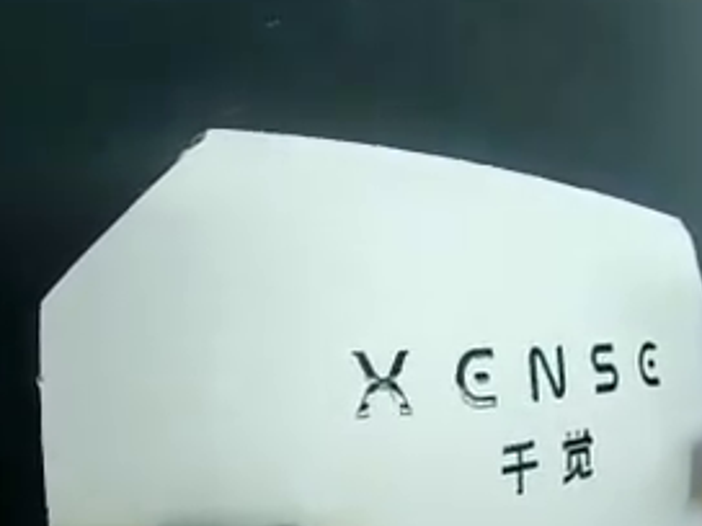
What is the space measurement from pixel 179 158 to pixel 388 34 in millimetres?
99

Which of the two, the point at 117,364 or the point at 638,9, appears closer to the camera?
the point at 117,364

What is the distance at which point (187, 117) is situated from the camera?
16.3 centimetres

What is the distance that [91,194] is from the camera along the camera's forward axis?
147 mm

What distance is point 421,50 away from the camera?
0.679 feet

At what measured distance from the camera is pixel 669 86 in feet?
0.97

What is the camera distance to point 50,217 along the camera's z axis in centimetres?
14.0

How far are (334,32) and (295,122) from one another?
0.143 ft

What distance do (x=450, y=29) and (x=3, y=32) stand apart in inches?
6.74

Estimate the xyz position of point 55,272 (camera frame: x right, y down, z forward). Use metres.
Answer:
(-0.083, 0.001, 0.139)

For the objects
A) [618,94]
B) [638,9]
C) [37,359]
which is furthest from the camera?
[638,9]

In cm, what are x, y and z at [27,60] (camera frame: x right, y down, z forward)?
(-9.8, -7.0, 14.3)

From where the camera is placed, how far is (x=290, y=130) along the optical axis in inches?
6.96

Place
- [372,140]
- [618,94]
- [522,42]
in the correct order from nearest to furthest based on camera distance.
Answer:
[372,140] < [522,42] < [618,94]

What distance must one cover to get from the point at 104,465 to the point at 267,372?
0.05 m

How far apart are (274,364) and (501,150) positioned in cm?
13.6

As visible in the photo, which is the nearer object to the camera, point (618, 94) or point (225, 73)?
point (225, 73)

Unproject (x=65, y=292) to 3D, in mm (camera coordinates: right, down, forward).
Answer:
(-79, 7, 137)

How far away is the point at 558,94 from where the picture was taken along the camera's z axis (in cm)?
24.0

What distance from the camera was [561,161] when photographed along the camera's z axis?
232mm

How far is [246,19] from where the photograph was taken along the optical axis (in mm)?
177

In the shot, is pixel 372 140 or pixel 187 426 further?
pixel 372 140

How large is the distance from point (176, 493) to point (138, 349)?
0.04 metres
